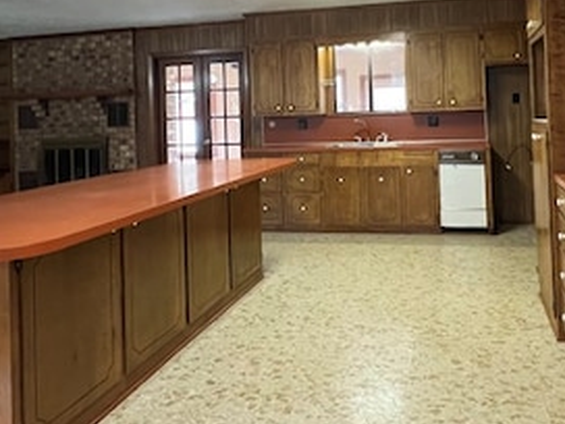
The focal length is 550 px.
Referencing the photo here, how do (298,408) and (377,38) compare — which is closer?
(298,408)

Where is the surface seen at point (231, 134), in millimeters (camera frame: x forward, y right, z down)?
(6975, -607, -1035)

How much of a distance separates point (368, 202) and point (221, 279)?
93.9 inches

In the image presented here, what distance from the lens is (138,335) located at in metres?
2.99

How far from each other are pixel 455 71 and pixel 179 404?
168 inches

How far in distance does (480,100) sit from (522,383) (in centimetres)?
359

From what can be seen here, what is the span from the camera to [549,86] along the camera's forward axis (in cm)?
278

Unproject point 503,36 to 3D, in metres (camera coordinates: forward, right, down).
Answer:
(5.29, 2.33, -1.84)

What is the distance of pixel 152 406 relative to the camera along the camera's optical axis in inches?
111

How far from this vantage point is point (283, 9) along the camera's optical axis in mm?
5870

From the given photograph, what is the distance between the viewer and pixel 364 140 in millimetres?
6258

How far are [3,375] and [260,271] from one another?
2546 millimetres

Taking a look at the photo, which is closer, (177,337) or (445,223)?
(177,337)

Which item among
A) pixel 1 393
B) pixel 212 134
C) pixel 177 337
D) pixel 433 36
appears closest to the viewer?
pixel 1 393

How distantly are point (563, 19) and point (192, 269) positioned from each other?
258cm

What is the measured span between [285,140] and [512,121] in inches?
104

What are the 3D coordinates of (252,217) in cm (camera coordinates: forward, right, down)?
(451, -21, 0)

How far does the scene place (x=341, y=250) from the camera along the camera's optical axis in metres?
5.32

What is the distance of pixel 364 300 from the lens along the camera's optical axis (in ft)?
12.9

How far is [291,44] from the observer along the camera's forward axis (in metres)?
6.04

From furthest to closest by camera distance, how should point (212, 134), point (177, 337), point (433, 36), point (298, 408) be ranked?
point (212, 134)
point (433, 36)
point (177, 337)
point (298, 408)

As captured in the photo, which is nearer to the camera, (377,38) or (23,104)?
(377,38)

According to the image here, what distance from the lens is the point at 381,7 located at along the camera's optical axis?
5.61 meters
